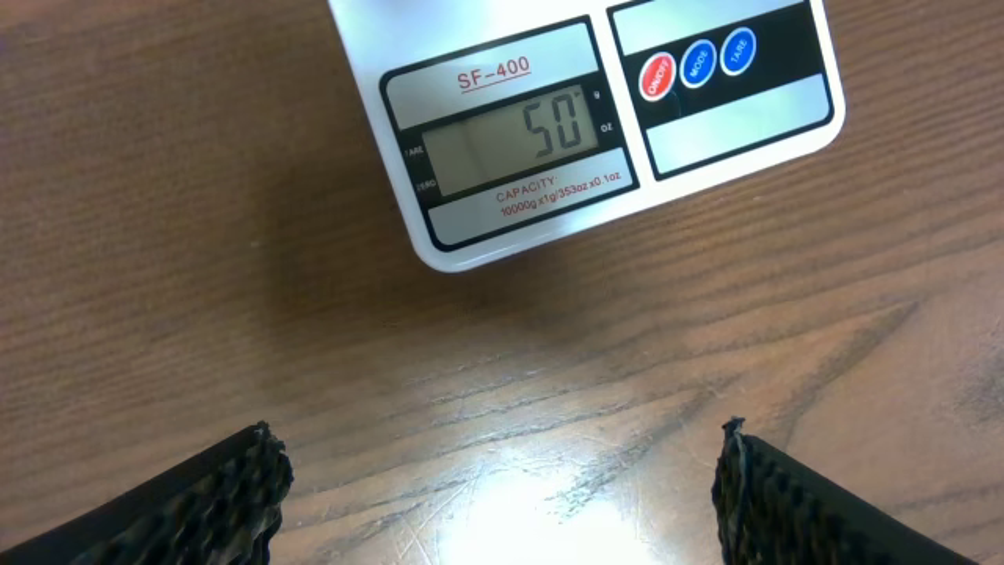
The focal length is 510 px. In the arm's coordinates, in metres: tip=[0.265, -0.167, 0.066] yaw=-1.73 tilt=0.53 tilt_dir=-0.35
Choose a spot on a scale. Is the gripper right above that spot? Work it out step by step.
Scale: at (562, 112)
Spot straight below the gripper: (477, 401)
Offset right in the picture: about 0.023 m
Offset up in the picture: about 0.089 m
Picture right, in the arm's axes = (cos(yaw), sin(yaw)) = (cos(-1.73), sin(-1.73)) = (-0.159, -0.987)
Picture up, in the arm's axes = (-sin(yaw), cos(yaw)) = (0.987, -0.159)
Move = offset right * picture right + offset up * picture up = 0.023 * (-0.159, -0.987) + 0.089 * (0.987, -0.159) = (0.084, -0.037) m
Goal = tip + move = (0.265, -0.167) + (0.084, -0.037) = (0.349, -0.204) m
Distance to move = sqrt(0.084^2 + (-0.037)^2) = 0.092 m
Lined up (within 0.02 m)? 0.092 >= 0.02, so no
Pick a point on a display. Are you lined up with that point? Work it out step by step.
Display: at (538, 131)
Spot straight below the gripper: (477, 401)
Offset right in the picture: about 0.016 m
Offset up in the picture: about 0.084 m
Picture right, in the arm's axes = (cos(yaw), sin(yaw)) = (cos(-1.73), sin(-1.73)) = (-0.159, -0.987)
Picture up, in the arm's axes = (-sin(yaw), cos(yaw)) = (0.987, -0.159)
Move = offset right * picture right + offset up * picture up = 0.016 * (-0.159, -0.987) + 0.084 * (0.987, -0.159) = (0.080, -0.029) m
Goal = tip + move = (0.265, -0.167) + (0.080, -0.029) = (0.345, -0.196) m
Distance to move = sqrt(0.080^2 + (-0.029)^2) = 0.085 m
Lined up (within 0.02 m)? 0.085 >= 0.02, so no
